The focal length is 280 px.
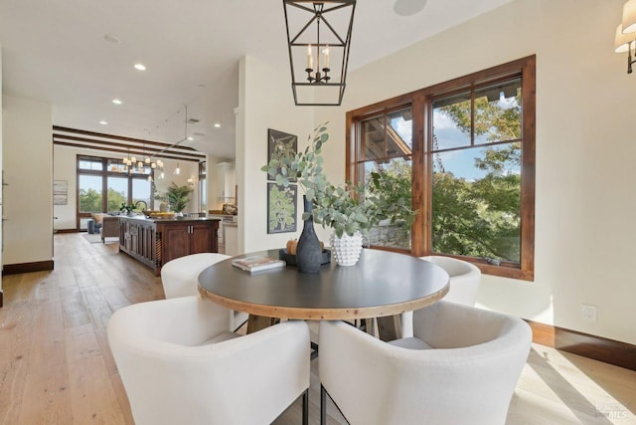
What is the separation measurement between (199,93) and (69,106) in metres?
2.66

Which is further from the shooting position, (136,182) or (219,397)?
(136,182)

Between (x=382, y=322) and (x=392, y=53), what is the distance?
3.01 m

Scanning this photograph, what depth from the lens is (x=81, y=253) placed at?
637 cm

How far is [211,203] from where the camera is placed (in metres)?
10.1

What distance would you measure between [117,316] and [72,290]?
12.4 feet

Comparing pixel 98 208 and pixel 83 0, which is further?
pixel 98 208

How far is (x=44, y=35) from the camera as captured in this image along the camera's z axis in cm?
291

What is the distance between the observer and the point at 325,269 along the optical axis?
1.52 meters

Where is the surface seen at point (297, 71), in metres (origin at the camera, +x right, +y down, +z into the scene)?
(-0.27, -1.88, 3.69)

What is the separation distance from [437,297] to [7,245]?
20.6ft

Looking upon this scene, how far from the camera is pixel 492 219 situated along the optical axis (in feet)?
8.63

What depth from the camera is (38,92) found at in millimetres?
4305

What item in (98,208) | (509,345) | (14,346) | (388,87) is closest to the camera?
(509,345)

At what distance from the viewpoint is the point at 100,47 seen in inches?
123

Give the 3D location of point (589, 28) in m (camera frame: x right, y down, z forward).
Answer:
(2.03, -1.37, 2.06)

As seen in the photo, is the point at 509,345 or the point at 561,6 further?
the point at 561,6

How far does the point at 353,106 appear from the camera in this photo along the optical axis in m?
3.70

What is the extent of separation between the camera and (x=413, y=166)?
3.10m

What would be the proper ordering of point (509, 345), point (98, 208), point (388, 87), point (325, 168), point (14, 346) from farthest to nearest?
point (98, 208), point (325, 168), point (388, 87), point (14, 346), point (509, 345)

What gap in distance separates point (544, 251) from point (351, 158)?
2.29 m

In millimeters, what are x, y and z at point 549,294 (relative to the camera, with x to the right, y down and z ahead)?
(1875, 661, 2242)

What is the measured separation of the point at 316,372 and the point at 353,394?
1072mm
